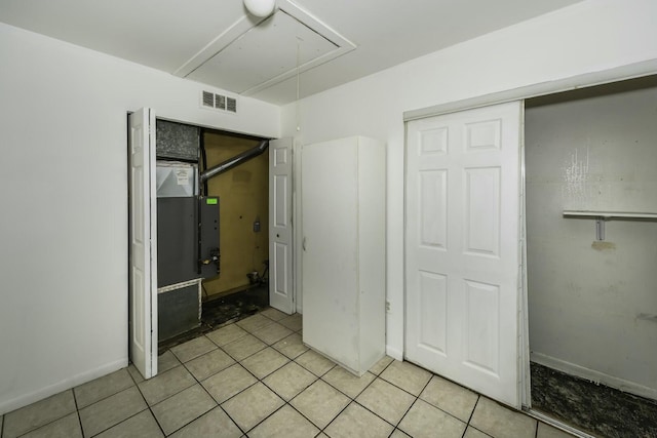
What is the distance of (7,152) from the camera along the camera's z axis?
1875 mm

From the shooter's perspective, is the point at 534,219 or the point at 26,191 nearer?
the point at 26,191

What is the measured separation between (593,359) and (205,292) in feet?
13.8

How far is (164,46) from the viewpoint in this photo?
84.2 inches

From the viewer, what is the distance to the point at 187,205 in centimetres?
298

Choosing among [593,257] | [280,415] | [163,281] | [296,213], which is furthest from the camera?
[296,213]

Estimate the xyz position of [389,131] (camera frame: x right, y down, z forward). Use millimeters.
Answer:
(558, -797, 2492)

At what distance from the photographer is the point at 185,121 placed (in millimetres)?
2758

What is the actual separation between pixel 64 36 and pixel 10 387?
8.30 ft

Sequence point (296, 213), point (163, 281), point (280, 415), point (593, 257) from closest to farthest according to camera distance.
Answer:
point (280, 415), point (593, 257), point (163, 281), point (296, 213)

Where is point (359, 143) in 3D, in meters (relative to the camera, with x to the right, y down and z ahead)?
(0.25, -0.61, 2.19)

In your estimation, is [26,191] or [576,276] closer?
[26,191]

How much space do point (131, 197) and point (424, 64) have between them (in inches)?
108

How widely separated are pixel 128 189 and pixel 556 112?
377cm

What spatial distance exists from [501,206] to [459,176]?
37 centimetres

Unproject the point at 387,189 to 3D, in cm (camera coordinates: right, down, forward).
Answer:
(55, -28, 253)

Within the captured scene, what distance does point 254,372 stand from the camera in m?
2.30

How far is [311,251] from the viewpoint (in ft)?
8.45

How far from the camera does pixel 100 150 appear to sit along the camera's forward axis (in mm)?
2232

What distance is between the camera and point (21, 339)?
1.95 metres

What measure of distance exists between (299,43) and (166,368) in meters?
2.89

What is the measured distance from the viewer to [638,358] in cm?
205

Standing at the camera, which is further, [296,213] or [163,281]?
[296,213]
